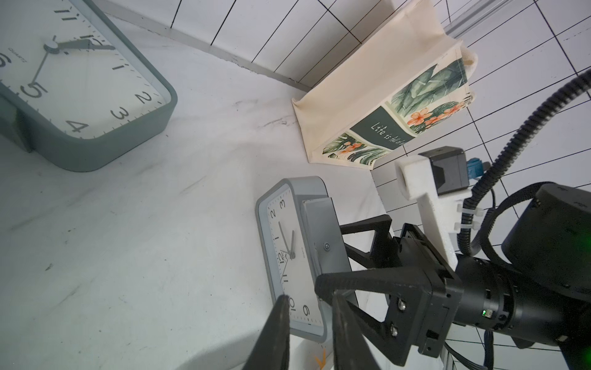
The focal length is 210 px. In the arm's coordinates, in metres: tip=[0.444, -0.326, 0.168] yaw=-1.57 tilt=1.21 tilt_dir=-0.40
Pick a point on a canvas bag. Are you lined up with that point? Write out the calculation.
Canvas bag: pixel (399, 88)
Going straight down, the gripper lands at: (186, 314)
Error right in the image ≈ 0.153 m
Error up in the image ≈ 0.270 m
Image right, in the arm's axes = (cos(yaw), sin(yaw)) = (cos(-1.57), sin(-1.57)) = (0.001, -1.000)
Image up, in the arm's axes = (-sin(yaw), cos(yaw)) = (1.000, 0.001)
Move = error right × image right + error up × image up = 0.153 × (0.001, -1.000) + 0.270 × (1.000, 0.001) = (0.270, -0.153) m
New position = tip + move = (0.444, -0.326) + (0.270, -0.153) = (0.714, -0.479) m
Length of the move = √(0.270² + (-0.153)²) = 0.310 m
Lined up (within 0.02 m)? 0.310 ≥ 0.02, so no
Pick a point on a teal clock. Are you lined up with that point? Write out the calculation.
Teal clock: pixel (87, 99)
Going straight down, the gripper lands at: (186, 314)
Error right in the image ≈ -0.119 m
Error up in the image ≈ 0.119 m
Image right, in the arm's axes = (cos(yaw), sin(yaw)) = (cos(-1.57), sin(-1.57)) = (0.001, -1.000)
Image up, in the arm's axes = (-sin(yaw), cos(yaw)) = (1.000, 0.001)
Move = error right × image right + error up × image up = -0.119 × (0.001, -1.000) + 0.119 × (1.000, 0.001) = (0.119, 0.119) m
New position = tip + move = (0.444, -0.326) + (0.119, 0.119) = (0.563, -0.207) m
Length of the move = √(0.119² + 0.119²) = 0.168 m
Lined up (within 0.02 m)? 0.168 ≥ 0.02, so no
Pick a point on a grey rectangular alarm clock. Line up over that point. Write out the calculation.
Grey rectangular alarm clock: pixel (302, 243)
Going straight down, the gripper lands at: (186, 314)
Error right in the image ≈ 0.059 m
Error up in the image ≈ 0.053 m
Image right, in the arm's axes = (cos(yaw), sin(yaw)) = (cos(-1.57), sin(-1.57)) = (0.001, -1.000)
Image up, in the arm's axes = (-sin(yaw), cos(yaw)) = (1.000, 0.001)
Move = error right × image right + error up × image up = 0.059 × (0.001, -1.000) + 0.053 × (1.000, 0.001) = (0.053, -0.059) m
New position = tip + move = (0.444, -0.326) + (0.053, -0.059) = (0.497, -0.385) m
Length of the move = √(0.053² + (-0.059)²) = 0.079 m
Lined up before moving (within 0.02 m)? 0.079 ≥ 0.02, so no
